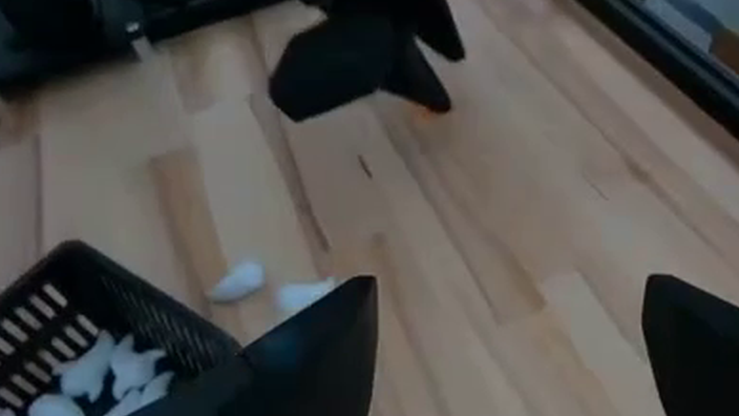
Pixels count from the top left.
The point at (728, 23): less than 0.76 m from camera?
No
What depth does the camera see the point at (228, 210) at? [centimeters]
37 cm
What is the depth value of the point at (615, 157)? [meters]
0.35 m
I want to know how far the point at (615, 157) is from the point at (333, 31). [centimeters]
18 cm
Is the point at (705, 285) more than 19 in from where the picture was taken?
No
